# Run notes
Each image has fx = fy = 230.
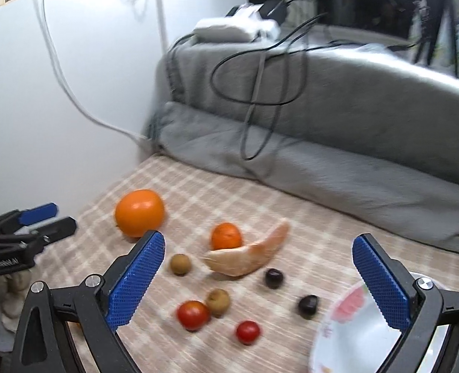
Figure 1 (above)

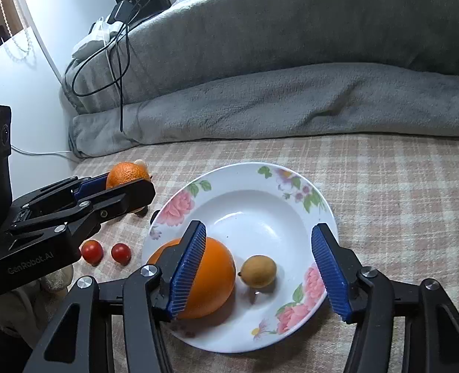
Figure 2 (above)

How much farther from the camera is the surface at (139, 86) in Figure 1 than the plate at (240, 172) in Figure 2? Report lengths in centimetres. 16 centimeters.
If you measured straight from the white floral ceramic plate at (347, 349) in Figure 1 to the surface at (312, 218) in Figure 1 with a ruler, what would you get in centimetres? 18 centimeters.
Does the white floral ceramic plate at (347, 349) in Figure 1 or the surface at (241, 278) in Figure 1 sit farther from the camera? The surface at (241, 278) in Figure 1.
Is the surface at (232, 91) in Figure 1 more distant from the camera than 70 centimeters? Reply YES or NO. NO.
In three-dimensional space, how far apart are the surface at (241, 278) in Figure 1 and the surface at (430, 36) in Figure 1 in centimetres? 48 centimeters.
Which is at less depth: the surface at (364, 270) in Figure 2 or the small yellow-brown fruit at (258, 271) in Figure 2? The surface at (364, 270) in Figure 2.
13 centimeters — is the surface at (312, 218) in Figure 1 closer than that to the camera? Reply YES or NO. NO.
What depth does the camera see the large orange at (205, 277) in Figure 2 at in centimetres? 15 centimeters.
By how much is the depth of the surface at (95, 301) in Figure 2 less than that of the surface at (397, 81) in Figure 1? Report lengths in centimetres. 13 centimeters.
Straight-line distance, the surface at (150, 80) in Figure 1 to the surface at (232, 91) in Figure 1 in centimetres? 18 centimeters.
